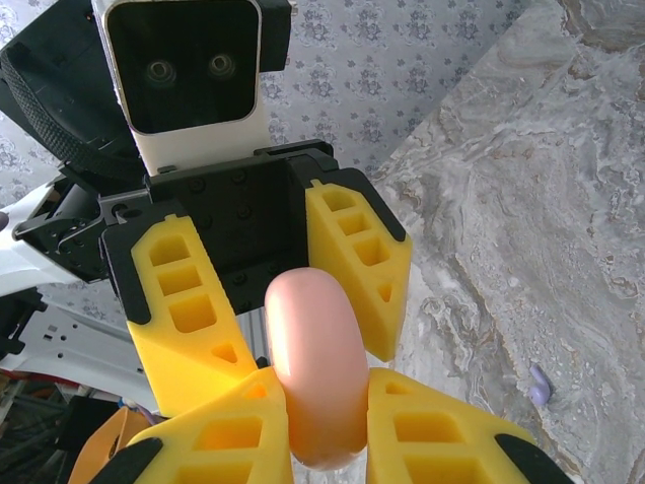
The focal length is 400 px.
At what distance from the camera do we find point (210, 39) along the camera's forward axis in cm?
11.2

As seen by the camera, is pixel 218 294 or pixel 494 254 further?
pixel 494 254

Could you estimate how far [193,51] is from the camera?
0.368 ft

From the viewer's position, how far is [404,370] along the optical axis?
0.45 m

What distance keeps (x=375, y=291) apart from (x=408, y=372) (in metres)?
0.36

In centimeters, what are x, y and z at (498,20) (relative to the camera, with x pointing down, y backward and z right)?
(-37.5, -66.5, 29.9)

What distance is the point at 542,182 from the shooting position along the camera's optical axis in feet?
1.42

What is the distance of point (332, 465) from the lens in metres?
0.08

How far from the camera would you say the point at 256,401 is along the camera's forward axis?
0.08 metres

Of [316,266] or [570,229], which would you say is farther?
[570,229]

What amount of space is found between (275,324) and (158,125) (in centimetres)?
7.9

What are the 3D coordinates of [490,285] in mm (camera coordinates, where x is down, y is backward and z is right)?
(46, -417, 177)

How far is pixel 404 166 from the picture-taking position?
0.64 m

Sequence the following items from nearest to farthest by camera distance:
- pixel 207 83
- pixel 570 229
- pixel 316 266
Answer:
pixel 207 83 < pixel 316 266 < pixel 570 229

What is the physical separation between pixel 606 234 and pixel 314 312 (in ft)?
1.23

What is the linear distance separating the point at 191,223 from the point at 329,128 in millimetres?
613

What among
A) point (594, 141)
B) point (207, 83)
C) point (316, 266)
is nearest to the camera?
point (207, 83)

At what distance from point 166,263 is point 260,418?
2.68 inches

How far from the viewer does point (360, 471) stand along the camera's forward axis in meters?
0.42

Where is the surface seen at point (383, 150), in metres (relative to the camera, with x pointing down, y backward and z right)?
(-0.173, -0.749, 0.116)

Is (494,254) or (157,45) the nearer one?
(157,45)

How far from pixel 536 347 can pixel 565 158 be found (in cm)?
21.1

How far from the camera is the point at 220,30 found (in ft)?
0.37
